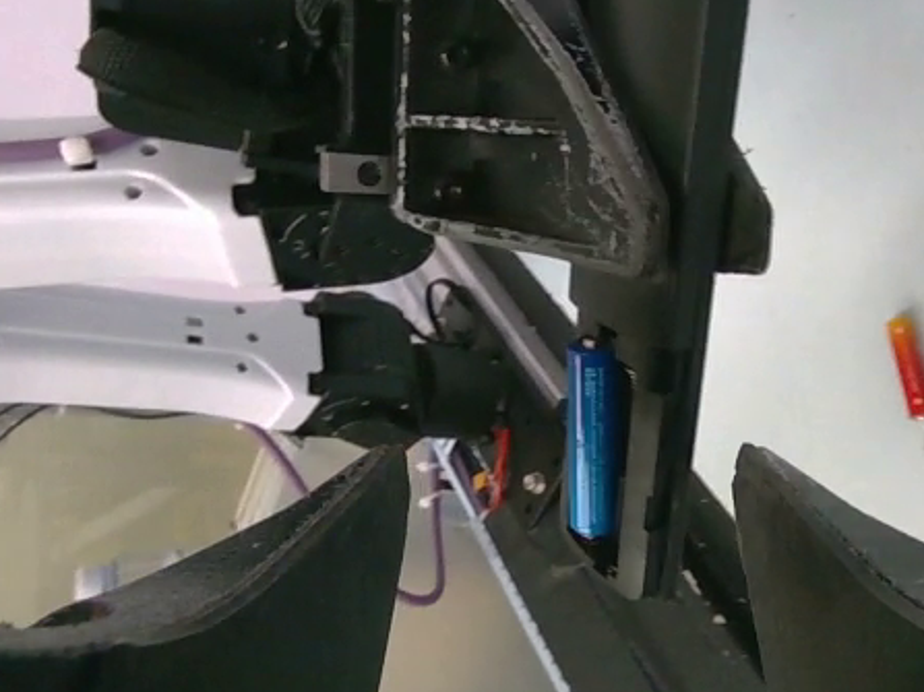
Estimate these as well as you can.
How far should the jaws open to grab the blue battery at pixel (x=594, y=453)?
11 millimetres
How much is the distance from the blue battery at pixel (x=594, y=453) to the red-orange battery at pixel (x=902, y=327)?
220 millimetres
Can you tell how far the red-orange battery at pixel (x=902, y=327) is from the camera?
337 millimetres
